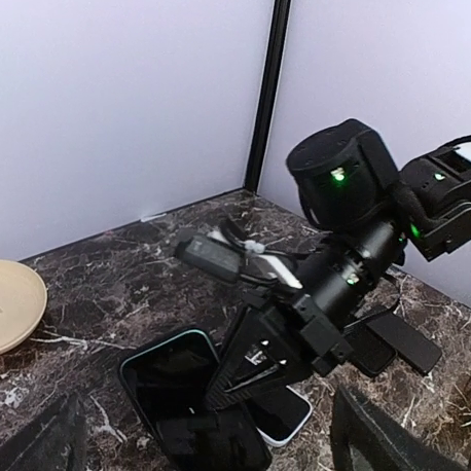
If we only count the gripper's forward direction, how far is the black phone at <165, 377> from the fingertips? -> 0.114 m
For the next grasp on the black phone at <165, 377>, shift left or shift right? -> Left
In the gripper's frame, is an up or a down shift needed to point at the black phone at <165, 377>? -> Down
